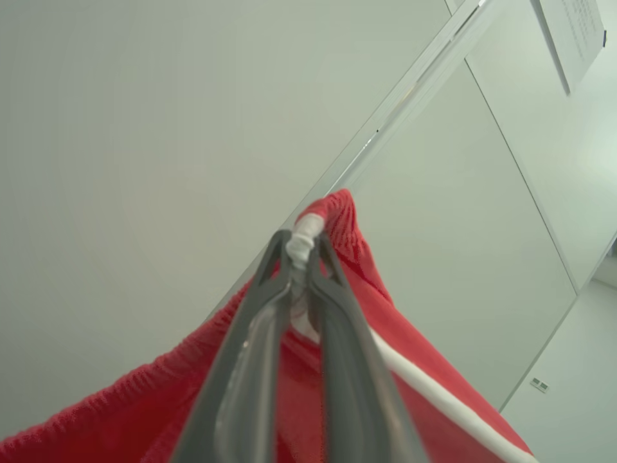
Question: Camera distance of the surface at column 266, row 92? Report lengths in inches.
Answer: 17.7

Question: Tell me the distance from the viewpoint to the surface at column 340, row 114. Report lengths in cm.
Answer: 50.9

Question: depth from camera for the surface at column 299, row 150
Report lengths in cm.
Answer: 49.4

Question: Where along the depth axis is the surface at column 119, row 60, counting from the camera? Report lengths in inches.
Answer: 14.4

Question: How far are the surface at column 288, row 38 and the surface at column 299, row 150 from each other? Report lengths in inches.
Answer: 6.3

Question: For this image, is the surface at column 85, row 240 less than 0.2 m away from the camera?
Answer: No

